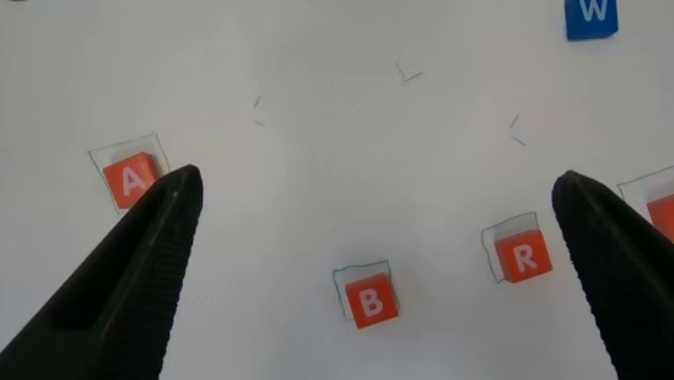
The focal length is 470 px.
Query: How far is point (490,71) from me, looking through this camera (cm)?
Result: around 33.6 centimetres
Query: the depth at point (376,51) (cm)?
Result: around 33.4 centimetres
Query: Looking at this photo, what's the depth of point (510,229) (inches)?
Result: around 13.1 inches
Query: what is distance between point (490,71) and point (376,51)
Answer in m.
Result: around 0.083 metres
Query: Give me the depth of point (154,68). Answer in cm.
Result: around 32.9 centimetres
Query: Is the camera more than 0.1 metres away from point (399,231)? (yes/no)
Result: yes
